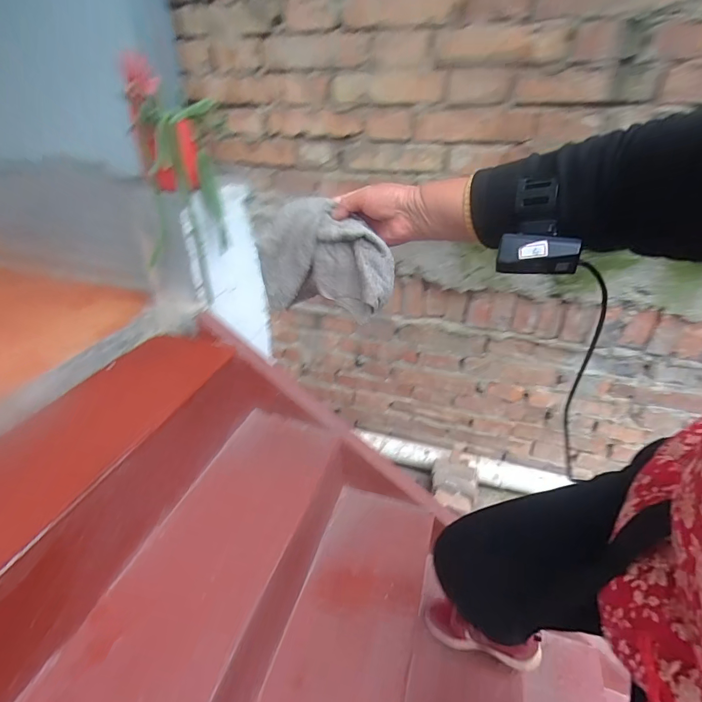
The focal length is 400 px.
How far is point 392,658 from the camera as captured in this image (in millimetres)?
738

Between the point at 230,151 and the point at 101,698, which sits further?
the point at 230,151

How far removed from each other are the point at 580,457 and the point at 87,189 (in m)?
1.486

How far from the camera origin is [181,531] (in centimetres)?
70.9

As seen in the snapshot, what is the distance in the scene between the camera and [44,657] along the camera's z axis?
54.4 cm

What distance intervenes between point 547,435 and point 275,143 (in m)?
1.043

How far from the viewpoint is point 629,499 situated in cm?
38.0

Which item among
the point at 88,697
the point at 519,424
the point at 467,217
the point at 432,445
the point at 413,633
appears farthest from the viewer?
the point at 432,445

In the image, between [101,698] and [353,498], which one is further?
[353,498]

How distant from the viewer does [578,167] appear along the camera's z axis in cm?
34.1

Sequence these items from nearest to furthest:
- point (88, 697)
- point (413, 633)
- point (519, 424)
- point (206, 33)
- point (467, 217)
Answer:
point (467, 217), point (88, 697), point (413, 633), point (206, 33), point (519, 424)

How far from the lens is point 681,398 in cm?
94.9

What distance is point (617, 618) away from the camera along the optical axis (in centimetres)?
33.8

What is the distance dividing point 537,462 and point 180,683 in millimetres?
999

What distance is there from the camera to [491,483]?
115.5 centimetres

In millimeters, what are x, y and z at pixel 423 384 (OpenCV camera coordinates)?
(212, 99, 1163)

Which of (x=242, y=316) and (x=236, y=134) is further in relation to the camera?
(x=242, y=316)

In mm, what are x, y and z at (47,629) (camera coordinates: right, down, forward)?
(-421, 387, 551)

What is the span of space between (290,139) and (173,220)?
1.087ft

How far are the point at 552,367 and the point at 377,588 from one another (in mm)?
670

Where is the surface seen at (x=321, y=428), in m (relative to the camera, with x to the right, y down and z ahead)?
(-0.071, 0.186, 0.954)

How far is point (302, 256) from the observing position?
0.509 m

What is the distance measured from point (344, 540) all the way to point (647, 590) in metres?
0.659
